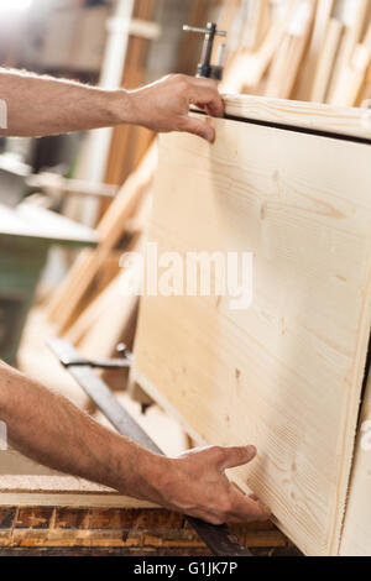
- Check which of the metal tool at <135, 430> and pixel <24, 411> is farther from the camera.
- the metal tool at <135, 430>
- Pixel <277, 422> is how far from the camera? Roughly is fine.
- approx. 1.8 m
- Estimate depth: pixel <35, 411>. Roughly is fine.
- approx. 1.7 m
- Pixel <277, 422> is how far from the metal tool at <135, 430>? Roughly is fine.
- approx. 0.4 m
